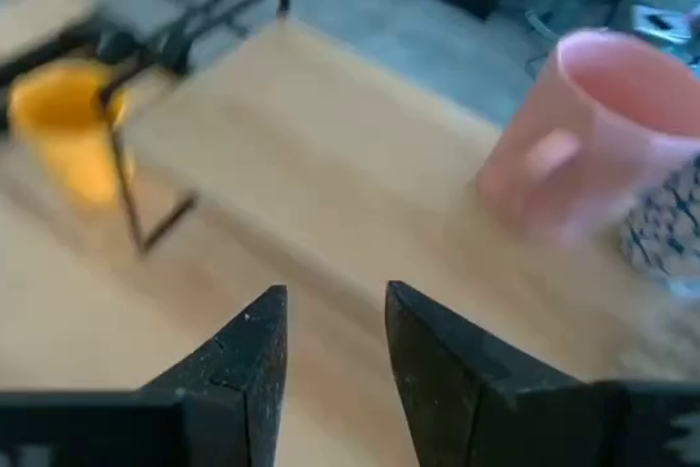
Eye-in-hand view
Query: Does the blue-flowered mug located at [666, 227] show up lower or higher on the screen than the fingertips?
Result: Higher
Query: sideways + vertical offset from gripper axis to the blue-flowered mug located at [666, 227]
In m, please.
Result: Right by 0.210 m, then down by 0.028 m
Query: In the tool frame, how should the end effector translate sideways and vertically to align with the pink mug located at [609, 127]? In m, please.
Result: Right by 0.140 m, then up by 0.033 m
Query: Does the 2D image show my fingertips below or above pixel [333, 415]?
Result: Above
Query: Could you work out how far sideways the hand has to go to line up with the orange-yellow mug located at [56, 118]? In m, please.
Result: Left by 0.220 m
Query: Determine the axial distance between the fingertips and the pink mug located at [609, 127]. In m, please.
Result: 0.111 m
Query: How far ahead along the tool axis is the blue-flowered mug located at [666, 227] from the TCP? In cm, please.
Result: 13.9 cm
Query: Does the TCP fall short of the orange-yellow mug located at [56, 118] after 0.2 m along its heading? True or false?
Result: True
